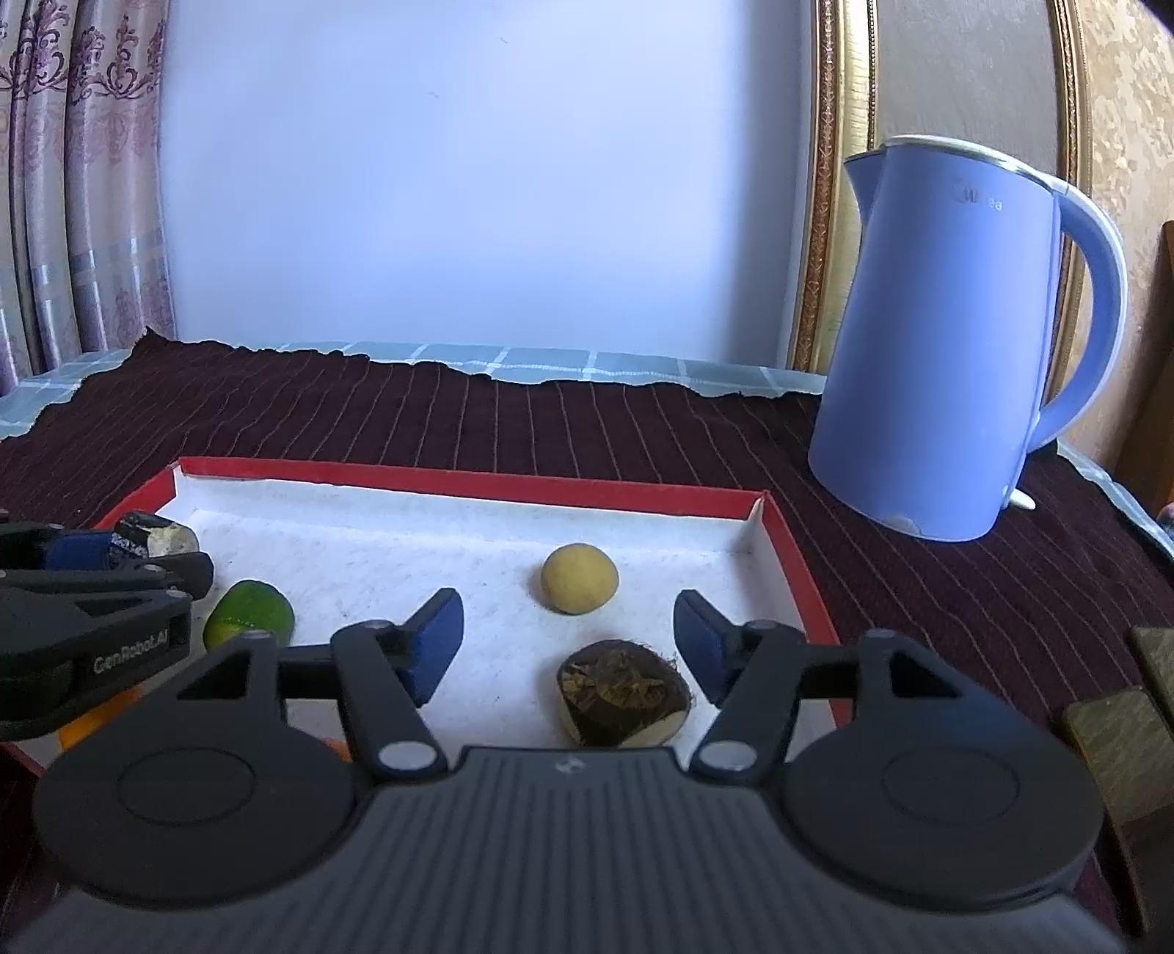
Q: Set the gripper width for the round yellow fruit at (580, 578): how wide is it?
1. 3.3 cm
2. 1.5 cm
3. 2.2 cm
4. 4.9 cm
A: 1
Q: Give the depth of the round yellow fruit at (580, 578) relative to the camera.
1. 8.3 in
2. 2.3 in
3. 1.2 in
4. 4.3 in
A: 1
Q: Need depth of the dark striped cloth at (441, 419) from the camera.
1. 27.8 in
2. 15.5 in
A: 2
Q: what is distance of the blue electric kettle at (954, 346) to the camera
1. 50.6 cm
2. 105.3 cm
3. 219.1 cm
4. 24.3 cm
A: 4
